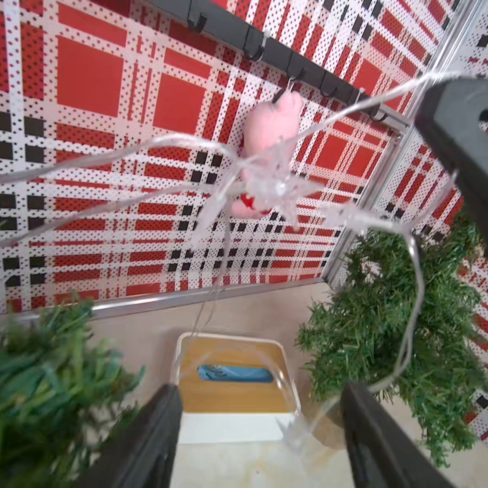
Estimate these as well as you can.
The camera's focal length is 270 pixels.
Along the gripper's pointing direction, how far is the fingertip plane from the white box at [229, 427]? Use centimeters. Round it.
16 centimeters

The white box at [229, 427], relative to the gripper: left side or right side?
left

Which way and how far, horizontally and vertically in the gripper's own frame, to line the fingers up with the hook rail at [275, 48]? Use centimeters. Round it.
right 2 centimeters, then up 14 centimeters

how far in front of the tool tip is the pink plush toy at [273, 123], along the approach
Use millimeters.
370 millimeters

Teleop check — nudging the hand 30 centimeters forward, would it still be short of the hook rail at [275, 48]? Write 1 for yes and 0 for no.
1

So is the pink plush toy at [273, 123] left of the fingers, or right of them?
right

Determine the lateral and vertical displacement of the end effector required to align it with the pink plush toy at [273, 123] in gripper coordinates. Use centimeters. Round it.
right 2 centimeters, then up 5 centimeters

